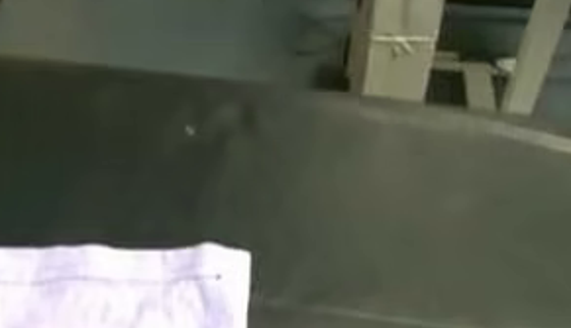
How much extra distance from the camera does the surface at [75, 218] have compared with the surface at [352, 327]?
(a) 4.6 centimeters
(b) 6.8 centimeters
(a) 4.6 centimeters
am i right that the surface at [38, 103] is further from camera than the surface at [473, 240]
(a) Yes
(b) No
(a) Yes
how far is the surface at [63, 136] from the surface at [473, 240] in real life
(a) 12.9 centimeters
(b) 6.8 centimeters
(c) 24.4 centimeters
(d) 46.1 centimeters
(c) 24.4 centimeters
